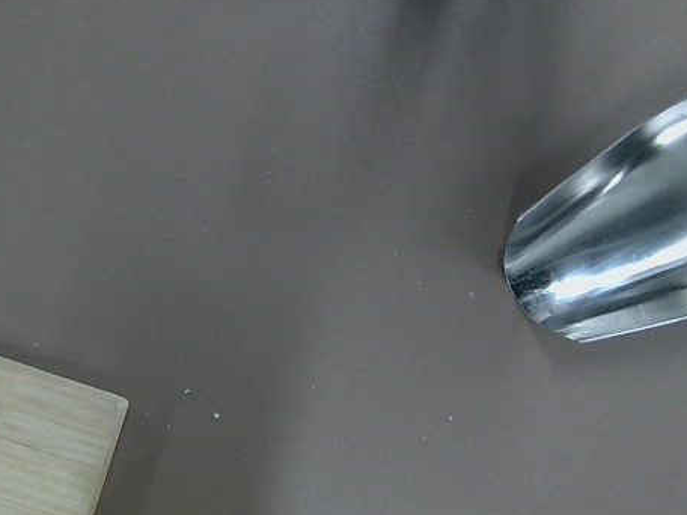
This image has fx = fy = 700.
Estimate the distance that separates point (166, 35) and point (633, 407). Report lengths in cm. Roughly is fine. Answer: 31 cm
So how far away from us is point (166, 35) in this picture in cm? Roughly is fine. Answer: 36 cm
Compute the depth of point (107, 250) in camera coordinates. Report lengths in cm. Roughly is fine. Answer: 36 cm
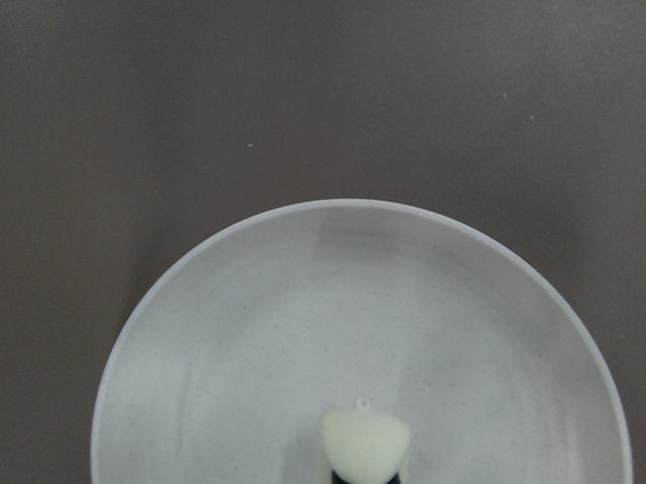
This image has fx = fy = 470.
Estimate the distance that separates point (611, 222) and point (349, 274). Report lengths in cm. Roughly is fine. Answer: 11 cm
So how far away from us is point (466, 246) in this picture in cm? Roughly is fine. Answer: 18 cm
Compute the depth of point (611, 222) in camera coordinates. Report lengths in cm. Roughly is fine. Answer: 19 cm
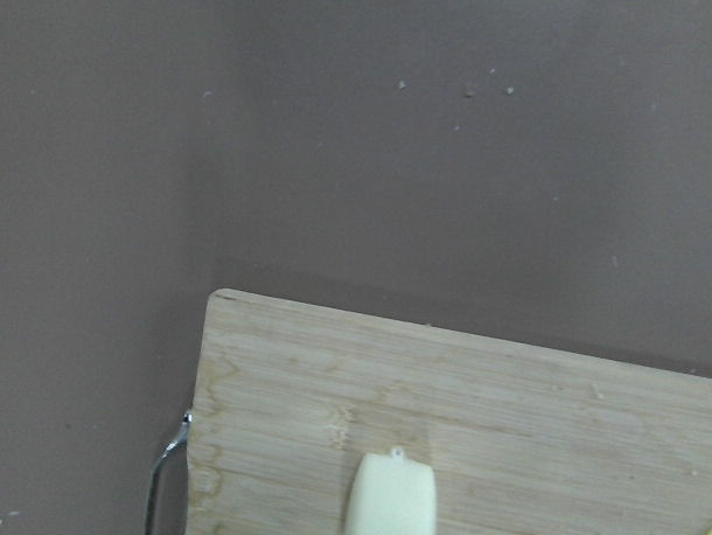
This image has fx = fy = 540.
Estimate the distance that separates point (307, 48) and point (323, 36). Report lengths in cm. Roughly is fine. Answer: 1 cm
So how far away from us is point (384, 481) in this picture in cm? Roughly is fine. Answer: 23 cm
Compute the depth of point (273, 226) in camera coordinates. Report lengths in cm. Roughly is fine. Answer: 27 cm
